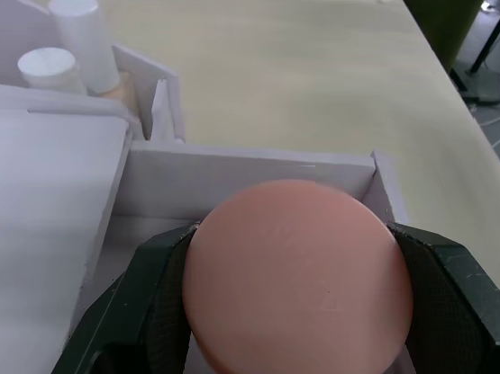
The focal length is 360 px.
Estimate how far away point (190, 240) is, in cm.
8.6
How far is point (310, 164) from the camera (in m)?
0.134
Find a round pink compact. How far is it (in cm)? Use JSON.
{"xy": [298, 289], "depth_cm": 7.4}
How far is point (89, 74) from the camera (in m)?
0.193
